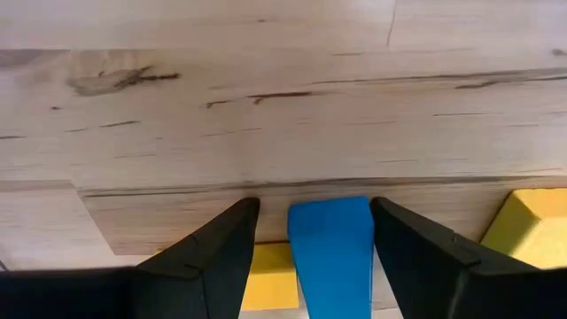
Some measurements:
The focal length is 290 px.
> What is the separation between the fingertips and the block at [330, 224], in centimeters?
My estimate: 1.2 centimeters.
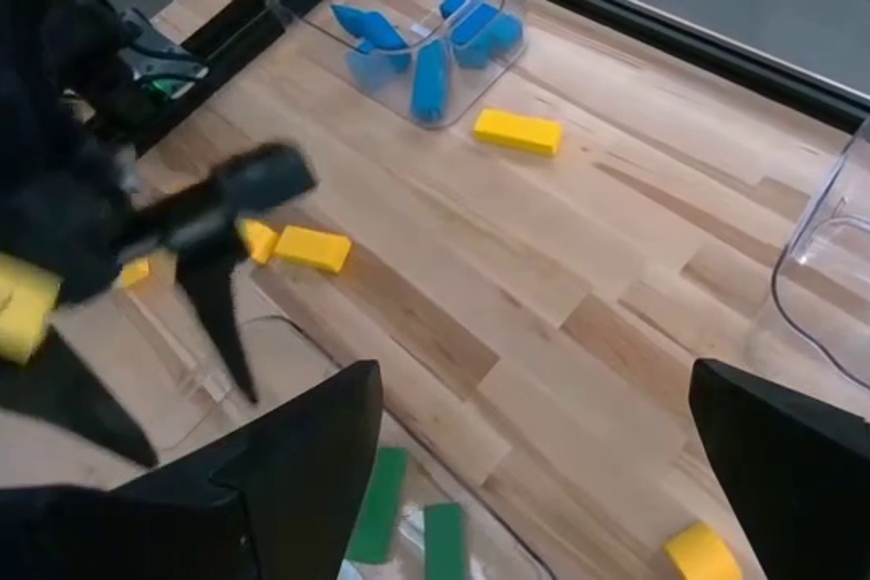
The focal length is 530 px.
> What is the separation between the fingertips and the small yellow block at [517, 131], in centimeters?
My estimate: 39.2 centimeters.
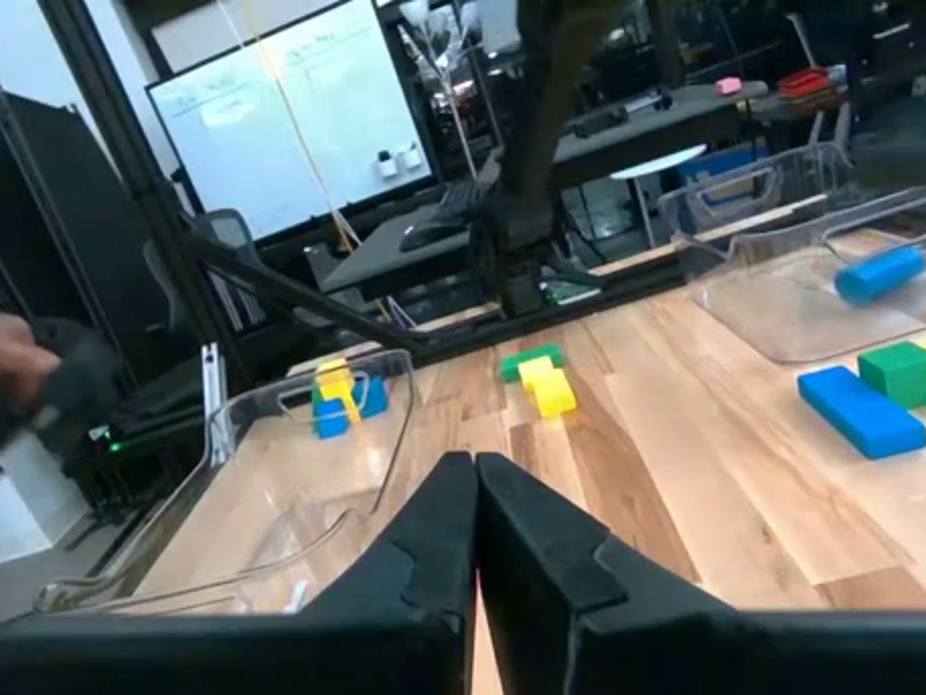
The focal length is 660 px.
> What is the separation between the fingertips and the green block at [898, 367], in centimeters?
My estimate: 38.7 centimeters.
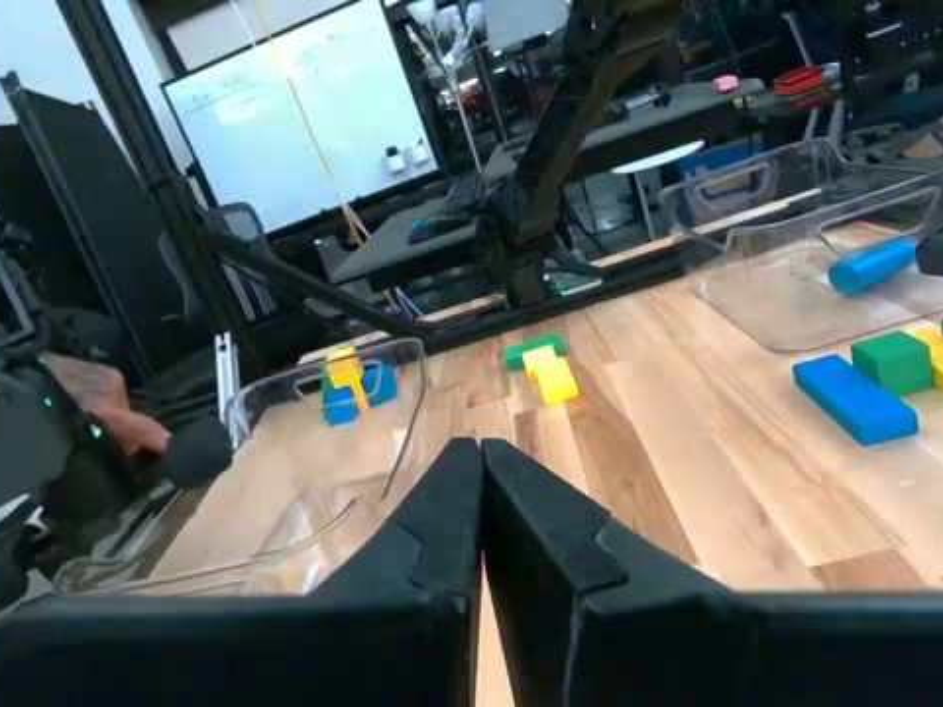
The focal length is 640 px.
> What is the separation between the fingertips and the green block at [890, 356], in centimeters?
My estimate: 38.8 centimeters.
